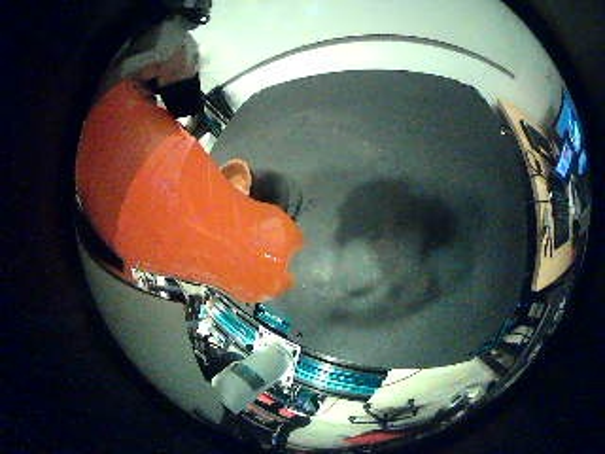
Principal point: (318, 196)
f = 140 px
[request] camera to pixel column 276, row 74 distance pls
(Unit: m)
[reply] 0.608 m
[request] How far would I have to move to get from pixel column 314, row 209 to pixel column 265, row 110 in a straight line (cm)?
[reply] 52.3 cm
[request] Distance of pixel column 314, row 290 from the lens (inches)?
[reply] 8.9 in
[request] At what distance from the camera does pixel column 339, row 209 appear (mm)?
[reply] 283 mm
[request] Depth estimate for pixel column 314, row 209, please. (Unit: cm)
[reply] 29.6 cm
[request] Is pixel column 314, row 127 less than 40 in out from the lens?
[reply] Yes
